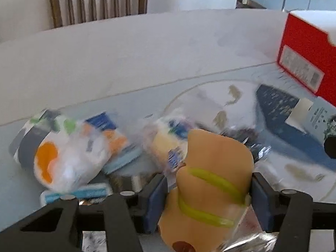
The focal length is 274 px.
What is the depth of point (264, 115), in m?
0.39
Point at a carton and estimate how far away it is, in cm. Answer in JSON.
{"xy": [331, 120], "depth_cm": 20.5}
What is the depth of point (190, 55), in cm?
49.4
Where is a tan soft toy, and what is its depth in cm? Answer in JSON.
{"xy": [215, 160], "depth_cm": 13.9}
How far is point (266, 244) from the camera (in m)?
0.22
